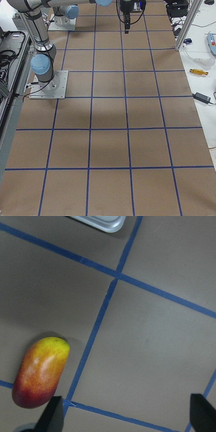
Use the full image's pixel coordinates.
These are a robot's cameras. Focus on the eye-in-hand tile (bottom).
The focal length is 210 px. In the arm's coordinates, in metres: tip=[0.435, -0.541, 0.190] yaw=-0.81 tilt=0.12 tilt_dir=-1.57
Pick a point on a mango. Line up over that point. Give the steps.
Mango: at (41, 372)
Going straight down, the gripper lands at: (106, 337)
Error right in the picture ≈ -0.098 m
Error up in the picture ≈ -0.033 m
Picture right, in the arm's axes = (cos(yaw), sin(yaw)) = (cos(-0.81), sin(-0.81)) = (0.689, -0.724)
Picture up, in the arm's axes = (-sin(yaw), cos(yaw)) = (0.724, 0.689)
Move = error right * picture right + error up * picture up = -0.098 * (0.689, -0.724) + (-0.033) * (0.724, 0.689) = (-0.091, 0.048) m
Target = tip + move = (0.435, -0.541) + (-0.091, 0.048) = (0.344, -0.493) m
Length of the move = sqrt((-0.091)^2 + 0.048^2) = 0.103 m
Already lined up (within 0.02 m)? 0.103 >= 0.02, so no
